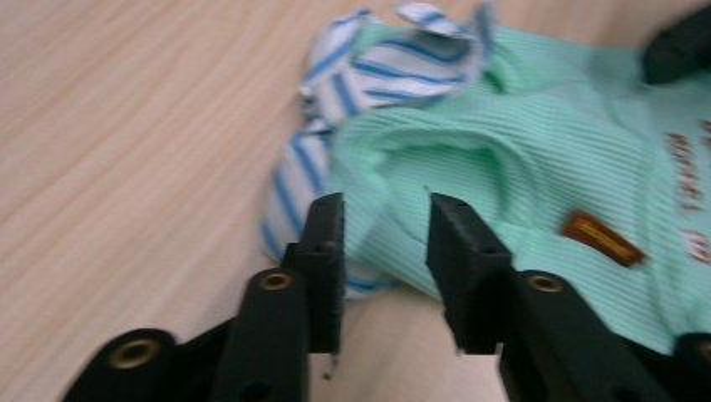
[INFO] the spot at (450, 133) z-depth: 0.146 m
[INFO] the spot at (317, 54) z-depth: 0.185 m
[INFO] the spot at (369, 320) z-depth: 0.141 m
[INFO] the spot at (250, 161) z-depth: 0.167 m
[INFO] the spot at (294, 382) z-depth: 0.048 m
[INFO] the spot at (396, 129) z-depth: 0.144 m
